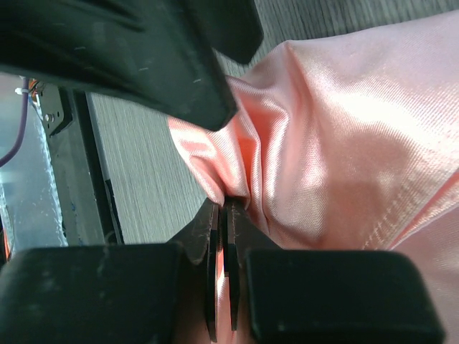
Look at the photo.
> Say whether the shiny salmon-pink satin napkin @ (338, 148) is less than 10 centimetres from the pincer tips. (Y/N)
Y
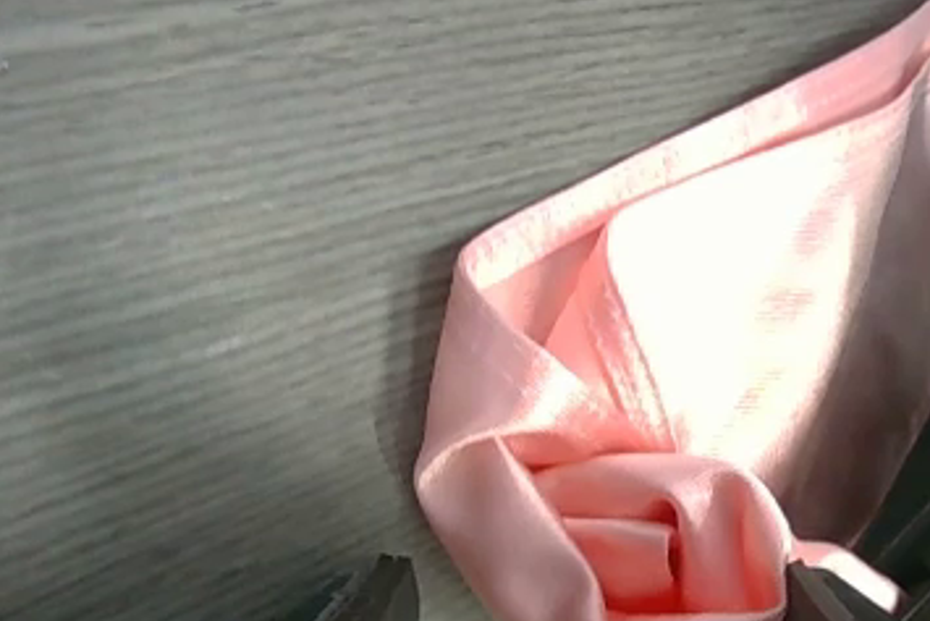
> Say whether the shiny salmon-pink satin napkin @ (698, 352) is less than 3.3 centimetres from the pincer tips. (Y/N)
N
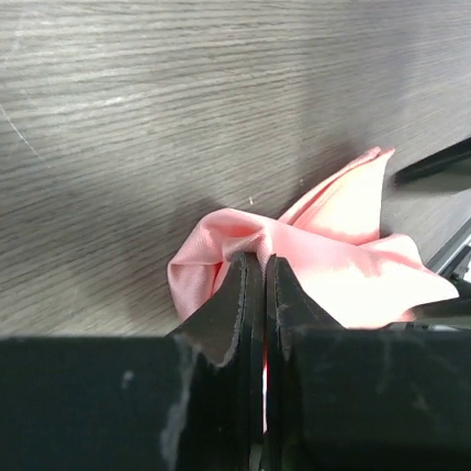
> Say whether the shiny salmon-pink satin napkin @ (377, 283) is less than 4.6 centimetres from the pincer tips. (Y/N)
N
